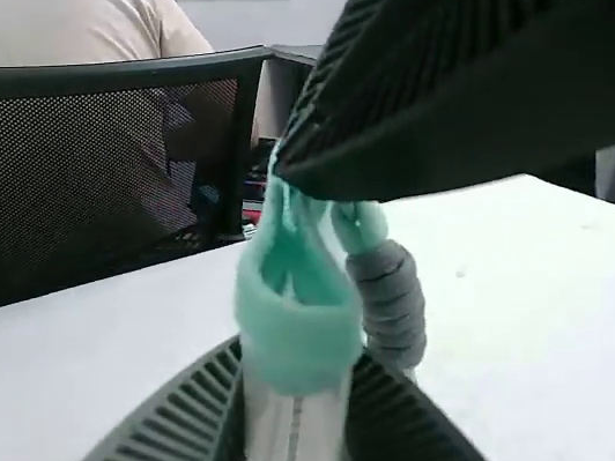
**How much distance separates the camera from the surface at (80,180)? Tell me briefly.**
About 66.2 cm.

**How much distance separates the camera from the surface at (152,127)? Tell me briefly.**
About 68.0 cm.

**How much distance separates the camera from the surface at (532,363)? Tell me briefly.**
About 36.1 cm.

**How much distance separates the camera from the surface at (338,81)? Tell me briefly.**
About 10.6 cm.

**How much distance separates the camera from the surface at (2,227)? Tell me briefly.**
About 63.9 cm.

**How much distance separates the camera from the surface at (409,207)? Tell me briefly.**
About 59.2 cm.

